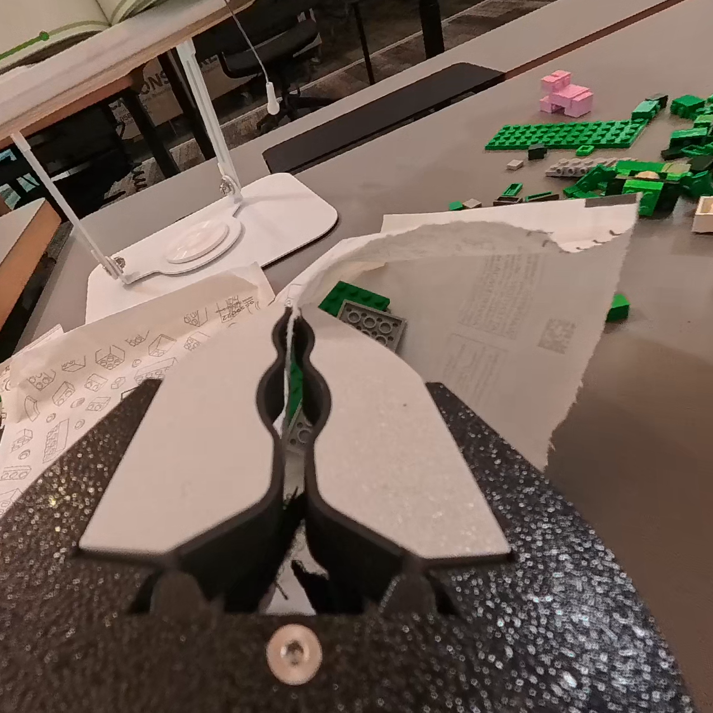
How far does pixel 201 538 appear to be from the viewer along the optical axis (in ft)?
0.207

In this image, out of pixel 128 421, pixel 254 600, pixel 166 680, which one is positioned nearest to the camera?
pixel 166 680

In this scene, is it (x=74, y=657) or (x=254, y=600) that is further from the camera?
(x=254, y=600)

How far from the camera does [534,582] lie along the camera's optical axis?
0.066 metres

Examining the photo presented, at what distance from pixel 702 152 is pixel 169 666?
0.356m

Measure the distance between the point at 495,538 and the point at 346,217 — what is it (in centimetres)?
32.1

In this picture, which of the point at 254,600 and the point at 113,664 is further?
the point at 254,600

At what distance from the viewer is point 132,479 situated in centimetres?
6.9

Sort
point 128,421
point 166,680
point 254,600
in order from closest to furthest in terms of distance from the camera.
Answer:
1. point 166,680
2. point 128,421
3. point 254,600

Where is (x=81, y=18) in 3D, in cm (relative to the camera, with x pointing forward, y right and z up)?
(24.3, -16.9, 20.5)

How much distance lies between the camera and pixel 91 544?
0.060 metres

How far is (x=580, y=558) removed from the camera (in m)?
0.070

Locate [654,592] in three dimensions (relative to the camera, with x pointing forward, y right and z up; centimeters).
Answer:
(14.9, 8.4, -6.8)

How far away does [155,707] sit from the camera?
0.044m

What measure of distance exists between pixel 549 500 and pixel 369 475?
2.8 centimetres

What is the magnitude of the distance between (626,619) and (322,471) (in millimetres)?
44

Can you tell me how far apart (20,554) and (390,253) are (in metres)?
0.111

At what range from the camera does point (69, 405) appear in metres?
0.271

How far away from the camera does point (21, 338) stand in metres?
0.369

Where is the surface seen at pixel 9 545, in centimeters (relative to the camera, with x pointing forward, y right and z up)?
(5.8, -5.0, -2.7)

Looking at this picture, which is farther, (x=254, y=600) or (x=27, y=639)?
(x=254, y=600)

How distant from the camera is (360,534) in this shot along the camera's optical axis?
0.068m

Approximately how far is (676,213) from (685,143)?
0.068m
